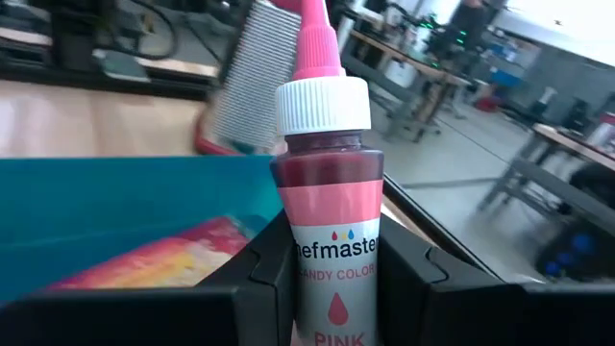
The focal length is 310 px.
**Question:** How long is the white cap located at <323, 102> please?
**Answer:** 25 mm

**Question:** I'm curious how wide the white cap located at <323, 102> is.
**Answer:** 13 mm

